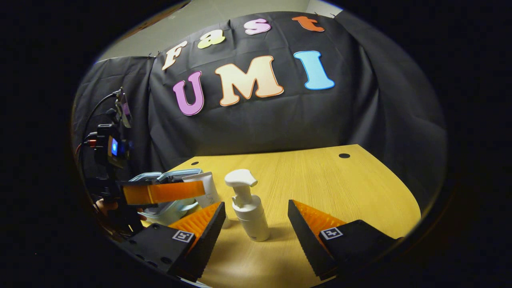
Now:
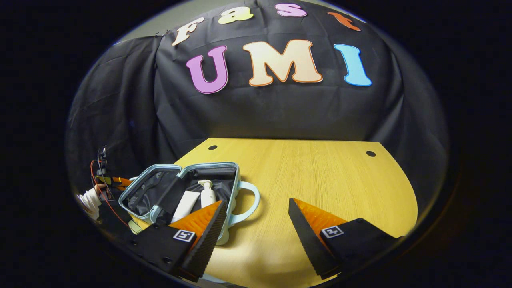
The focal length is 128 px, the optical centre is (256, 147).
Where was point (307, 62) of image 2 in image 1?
[268, 77]
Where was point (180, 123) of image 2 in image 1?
[170, 142]
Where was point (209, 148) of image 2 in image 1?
[191, 164]
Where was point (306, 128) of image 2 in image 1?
[275, 140]
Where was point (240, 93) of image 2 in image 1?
[214, 113]
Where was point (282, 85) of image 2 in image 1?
[248, 102]
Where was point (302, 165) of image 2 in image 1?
[266, 172]
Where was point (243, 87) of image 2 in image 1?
[216, 107]
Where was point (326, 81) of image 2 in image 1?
[287, 91]
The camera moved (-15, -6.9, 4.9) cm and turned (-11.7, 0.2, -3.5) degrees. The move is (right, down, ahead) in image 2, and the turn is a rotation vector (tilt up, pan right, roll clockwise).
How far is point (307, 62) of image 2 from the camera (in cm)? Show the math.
Same point in image 1: (268, 77)
Lens distortion: too large to triangulate
Estimated depth: about 44.4 cm
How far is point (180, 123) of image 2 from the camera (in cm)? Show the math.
Same point in image 1: (170, 142)
Lens distortion: too large to triangulate
Estimated depth: about 80.7 cm
